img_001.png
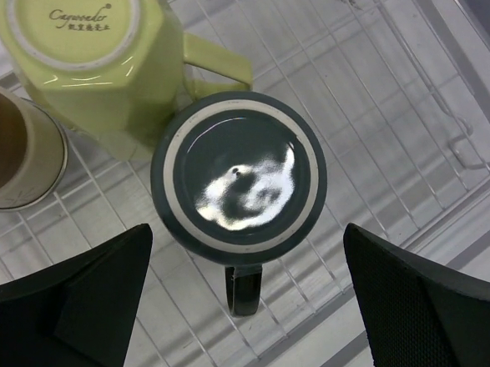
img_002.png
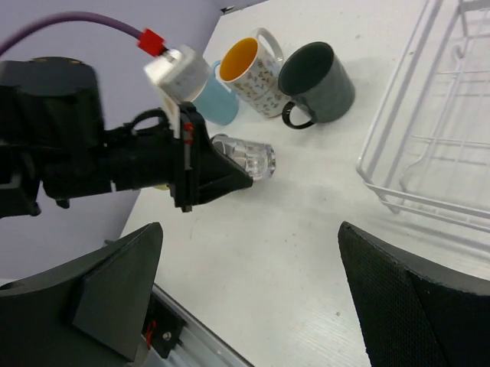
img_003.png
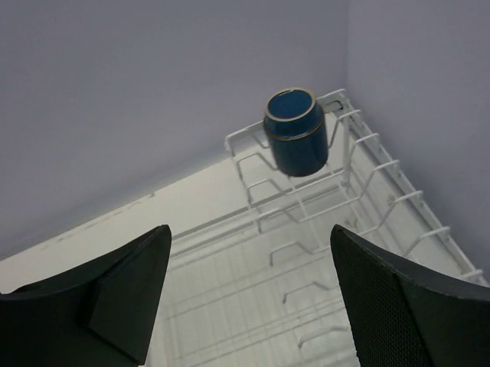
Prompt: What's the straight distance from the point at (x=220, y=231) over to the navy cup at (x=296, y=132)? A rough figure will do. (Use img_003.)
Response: 344 mm

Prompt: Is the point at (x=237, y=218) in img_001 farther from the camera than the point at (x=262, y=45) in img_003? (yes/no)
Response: no

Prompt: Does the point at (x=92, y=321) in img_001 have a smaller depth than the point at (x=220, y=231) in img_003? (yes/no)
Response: yes

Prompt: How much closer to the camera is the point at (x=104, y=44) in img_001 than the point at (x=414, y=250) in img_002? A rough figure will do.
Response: 213 mm

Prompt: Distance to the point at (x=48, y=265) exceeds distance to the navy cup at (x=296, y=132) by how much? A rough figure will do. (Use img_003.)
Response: 352 mm

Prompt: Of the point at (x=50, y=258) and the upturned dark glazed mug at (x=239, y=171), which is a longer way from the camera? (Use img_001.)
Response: the point at (x=50, y=258)

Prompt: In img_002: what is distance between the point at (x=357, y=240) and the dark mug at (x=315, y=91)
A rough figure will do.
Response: 328 mm

